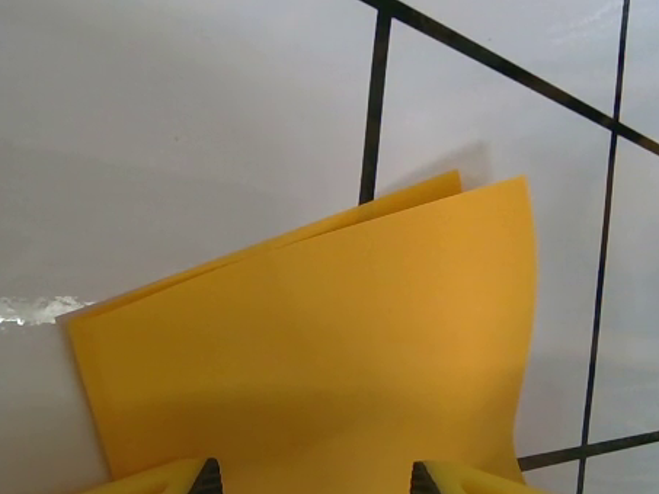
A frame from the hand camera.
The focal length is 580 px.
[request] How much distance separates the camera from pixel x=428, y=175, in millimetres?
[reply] Somewhere near 127 mm.
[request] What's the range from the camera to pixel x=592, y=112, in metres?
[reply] 0.172 m.
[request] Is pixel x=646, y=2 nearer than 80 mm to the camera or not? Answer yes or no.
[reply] No.
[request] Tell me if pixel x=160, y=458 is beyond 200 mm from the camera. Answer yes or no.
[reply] No.
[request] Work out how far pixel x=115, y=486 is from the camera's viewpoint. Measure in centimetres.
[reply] That's 7.7 cm.
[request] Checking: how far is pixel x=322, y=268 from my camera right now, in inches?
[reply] Depth: 4.2 in.
